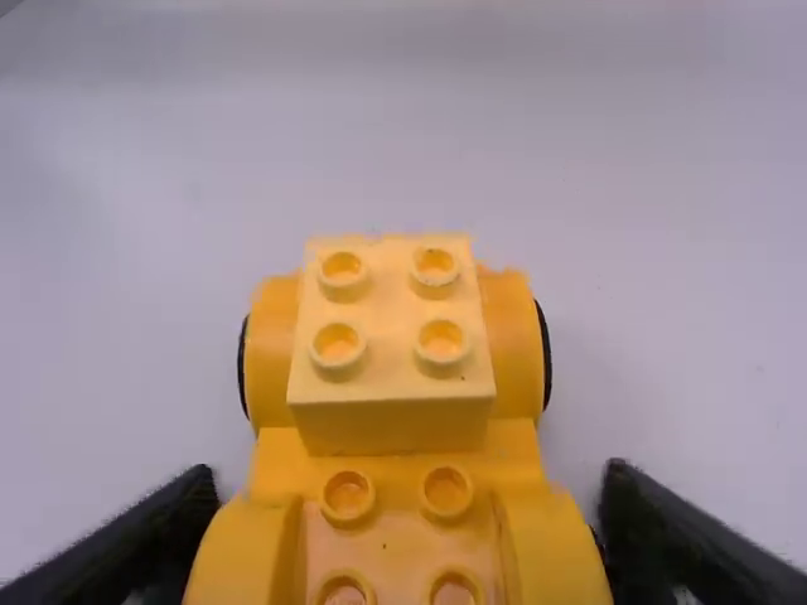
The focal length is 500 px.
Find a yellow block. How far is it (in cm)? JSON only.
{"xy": [391, 374], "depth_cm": 7.4}
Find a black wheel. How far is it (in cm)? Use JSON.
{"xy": [547, 390], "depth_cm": 9.6}
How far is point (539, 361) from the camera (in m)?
0.088
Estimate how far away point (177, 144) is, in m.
0.195
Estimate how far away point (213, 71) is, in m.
0.237
